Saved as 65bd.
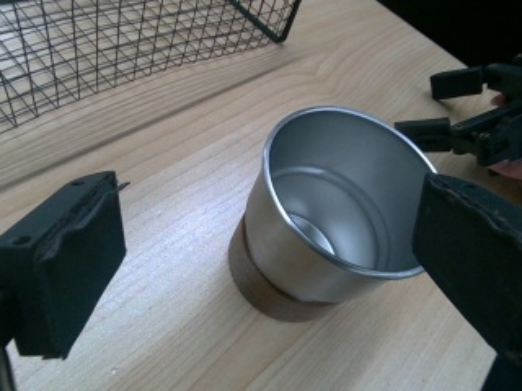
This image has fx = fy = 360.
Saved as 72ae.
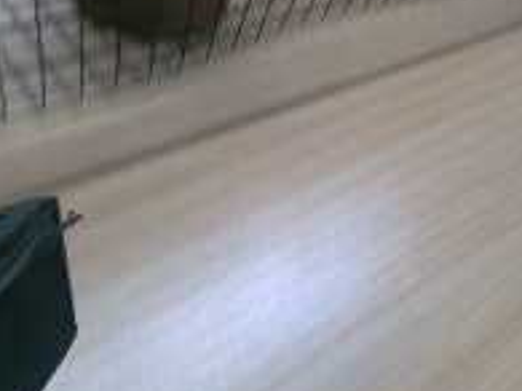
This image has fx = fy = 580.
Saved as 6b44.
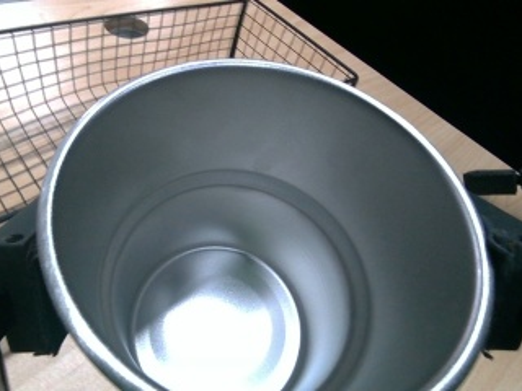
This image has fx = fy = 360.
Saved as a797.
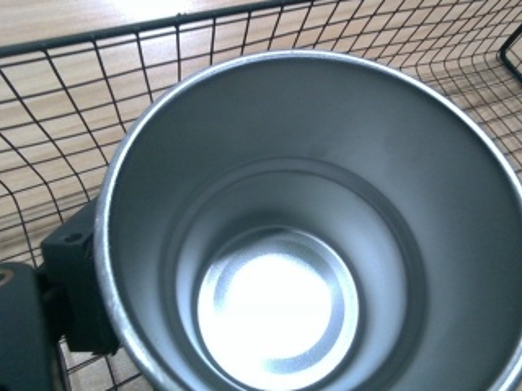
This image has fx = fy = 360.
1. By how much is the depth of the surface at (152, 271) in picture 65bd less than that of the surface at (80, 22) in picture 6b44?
64 mm.
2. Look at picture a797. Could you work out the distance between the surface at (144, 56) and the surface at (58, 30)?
51 mm.
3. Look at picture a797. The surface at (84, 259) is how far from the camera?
67 mm.
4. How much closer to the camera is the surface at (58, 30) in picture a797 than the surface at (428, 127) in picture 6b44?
213 mm.
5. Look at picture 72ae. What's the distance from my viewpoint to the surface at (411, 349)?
179 mm.
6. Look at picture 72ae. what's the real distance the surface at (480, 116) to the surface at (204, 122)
125 mm.
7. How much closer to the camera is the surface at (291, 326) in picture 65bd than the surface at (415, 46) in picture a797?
56 mm.
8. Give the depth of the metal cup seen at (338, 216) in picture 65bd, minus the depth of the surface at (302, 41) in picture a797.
-32 mm.
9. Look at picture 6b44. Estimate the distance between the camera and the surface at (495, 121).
717 mm.
